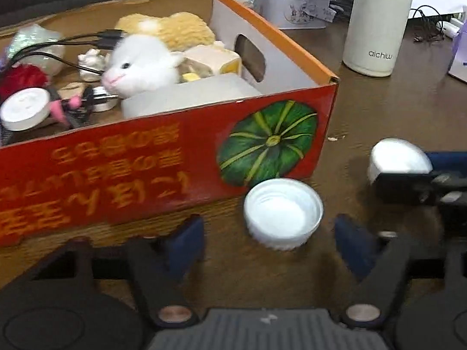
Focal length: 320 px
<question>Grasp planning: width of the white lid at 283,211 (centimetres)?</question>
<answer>About 4.0 centimetres.</answer>
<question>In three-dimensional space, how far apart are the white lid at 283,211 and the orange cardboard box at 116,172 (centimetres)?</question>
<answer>About 8.5 centimetres.</answer>
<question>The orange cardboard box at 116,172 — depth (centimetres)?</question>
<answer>About 13.5 centimetres.</answer>
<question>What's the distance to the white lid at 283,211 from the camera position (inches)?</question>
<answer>About 6.4 inches.</answer>
